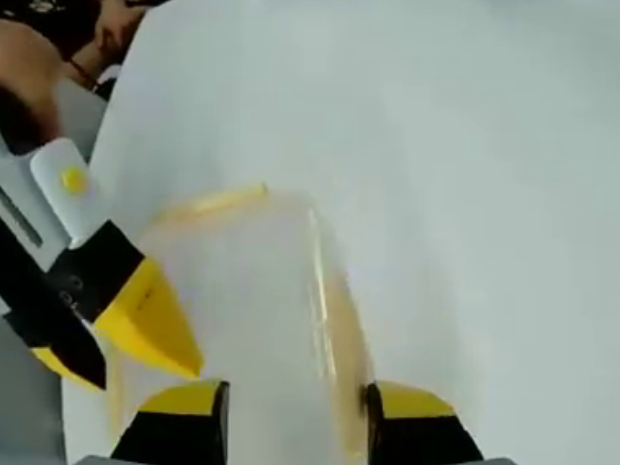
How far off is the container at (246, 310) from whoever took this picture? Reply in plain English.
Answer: The estimated depth of the container at (246, 310) from the camera is 214 millimetres.
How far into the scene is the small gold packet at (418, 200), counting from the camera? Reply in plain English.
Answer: I can't spot any small gold packet.
